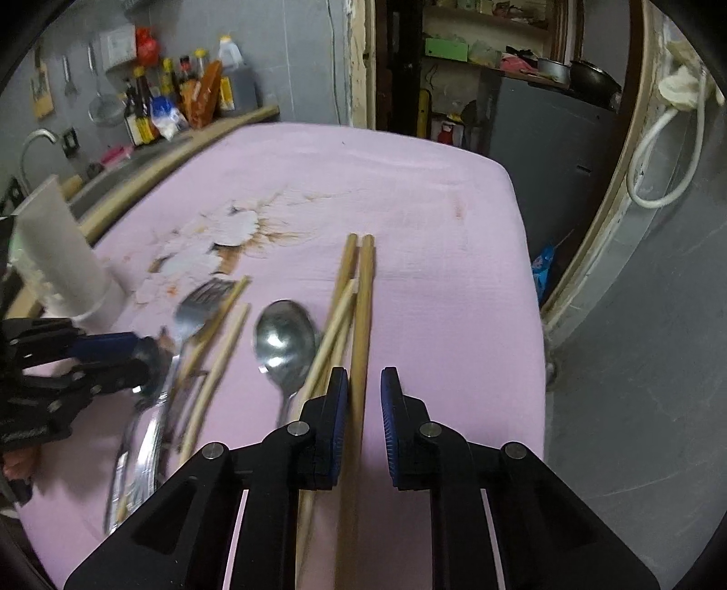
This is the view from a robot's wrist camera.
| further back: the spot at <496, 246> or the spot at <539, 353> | spot at <496, 246> |
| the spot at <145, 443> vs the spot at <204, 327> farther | spot at <204, 327> |
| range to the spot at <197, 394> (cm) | 13.6 |
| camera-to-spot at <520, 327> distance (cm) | 14.9 |
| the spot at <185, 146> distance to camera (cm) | 44.9 |
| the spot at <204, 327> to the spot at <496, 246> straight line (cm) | 21.8 |
